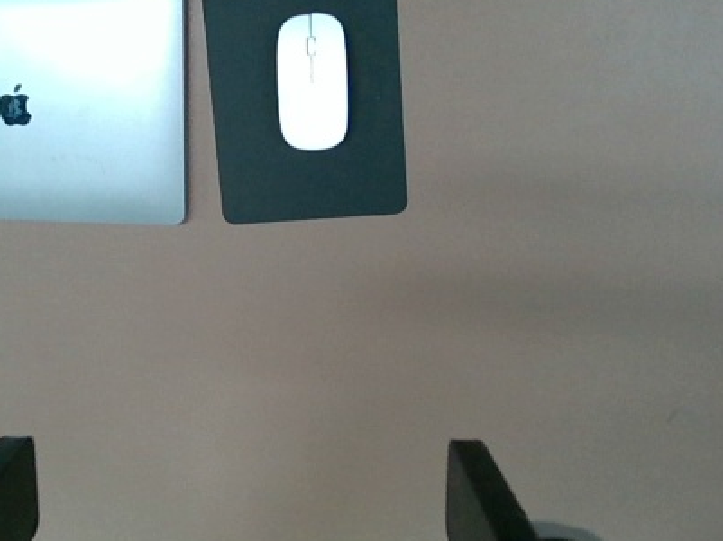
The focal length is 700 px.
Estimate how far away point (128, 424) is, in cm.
67.0
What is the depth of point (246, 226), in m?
0.629
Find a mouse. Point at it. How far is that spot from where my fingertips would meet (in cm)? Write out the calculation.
Where the fingertips would meet: at (241, 475), depth ≈ 16.4 cm
Mouse: at (309, 45), depth ≈ 58.8 cm
Ahead = object depth - fingertip depth = 58.8 - 16.4 = 42.4 cm
Right of the fingertips ≈ 3.0 cm
Down from the fingertips ≈ -20.1 cm
Distance = √(ahead² + right² + down²) = √(42.4² + 3.0² + (-20.1)²) = 47.0 cm
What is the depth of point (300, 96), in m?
0.595
